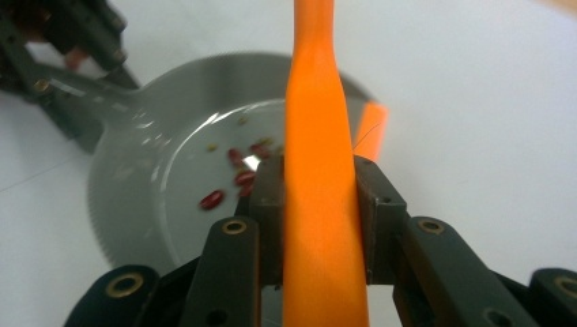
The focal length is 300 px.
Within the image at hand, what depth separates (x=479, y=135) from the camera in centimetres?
20.4

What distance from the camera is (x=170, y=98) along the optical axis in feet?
0.647

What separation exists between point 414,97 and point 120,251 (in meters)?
0.217

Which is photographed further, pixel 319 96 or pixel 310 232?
pixel 319 96

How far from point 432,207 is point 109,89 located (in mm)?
210

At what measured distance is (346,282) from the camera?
7.4cm

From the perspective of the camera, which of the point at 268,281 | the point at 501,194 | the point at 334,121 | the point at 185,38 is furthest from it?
the point at 185,38

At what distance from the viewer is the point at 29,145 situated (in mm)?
209

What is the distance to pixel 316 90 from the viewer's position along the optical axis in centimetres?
11.2

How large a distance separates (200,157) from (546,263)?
0.691ft

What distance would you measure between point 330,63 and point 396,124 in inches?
4.31

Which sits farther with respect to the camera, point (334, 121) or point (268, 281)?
point (334, 121)

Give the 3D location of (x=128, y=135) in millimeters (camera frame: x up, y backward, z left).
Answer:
(17, -185, 100)

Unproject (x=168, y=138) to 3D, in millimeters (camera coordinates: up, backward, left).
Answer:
(17, -206, 83)

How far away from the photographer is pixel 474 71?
23.7 cm

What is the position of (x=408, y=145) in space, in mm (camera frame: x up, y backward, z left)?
(12, -201, -82)

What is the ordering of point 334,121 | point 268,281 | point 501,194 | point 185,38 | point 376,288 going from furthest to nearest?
point 185,38 > point 501,194 > point 376,288 > point 334,121 > point 268,281

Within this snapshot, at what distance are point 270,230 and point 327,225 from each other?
1.6 centimetres

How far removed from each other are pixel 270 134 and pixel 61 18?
0.141 meters

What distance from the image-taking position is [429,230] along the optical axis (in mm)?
69

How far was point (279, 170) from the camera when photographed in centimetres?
9.8

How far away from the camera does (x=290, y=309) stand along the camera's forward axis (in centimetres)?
7.4
